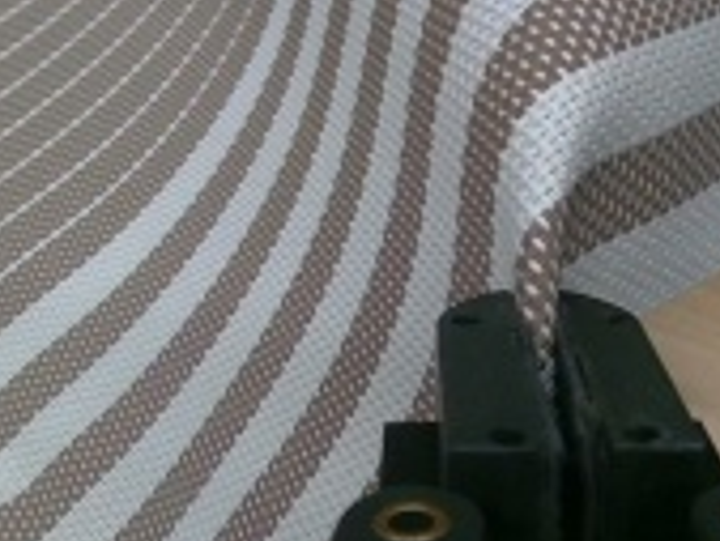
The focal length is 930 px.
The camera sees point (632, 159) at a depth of 13 centimeters.
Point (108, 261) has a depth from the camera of 22 centimeters.
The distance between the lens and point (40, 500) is 19 centimeters.
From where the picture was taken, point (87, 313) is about 21 centimeters away.
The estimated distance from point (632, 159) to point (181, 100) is 15 centimeters.
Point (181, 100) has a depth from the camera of 25 centimeters.
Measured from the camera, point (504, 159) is 13 centimeters away.
